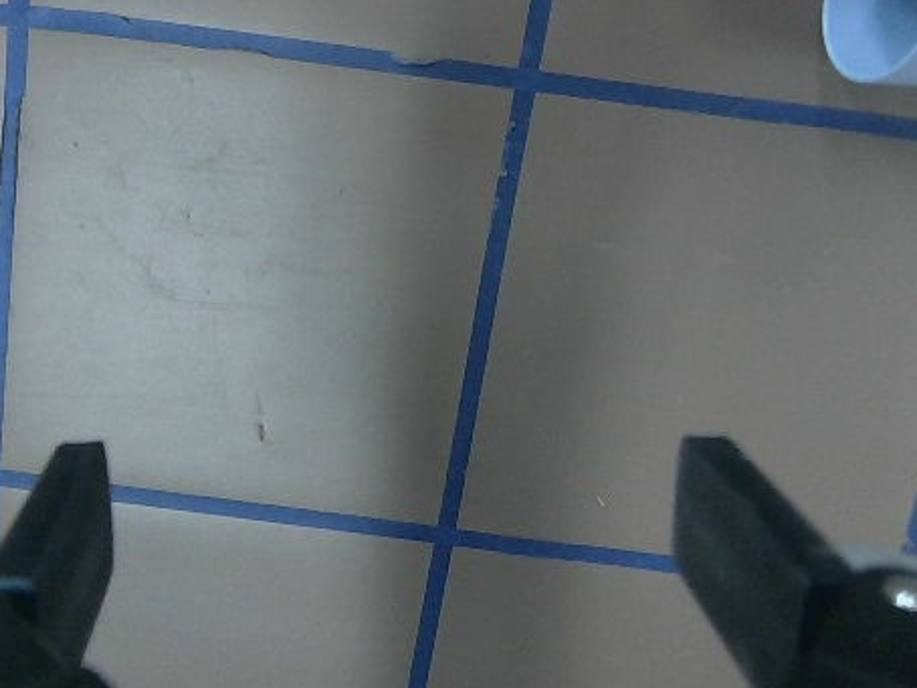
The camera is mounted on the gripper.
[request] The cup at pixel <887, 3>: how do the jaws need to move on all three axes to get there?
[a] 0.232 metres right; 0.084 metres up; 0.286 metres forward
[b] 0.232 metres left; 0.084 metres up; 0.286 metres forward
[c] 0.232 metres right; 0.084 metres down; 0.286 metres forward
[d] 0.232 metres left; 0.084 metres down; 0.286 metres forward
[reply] a
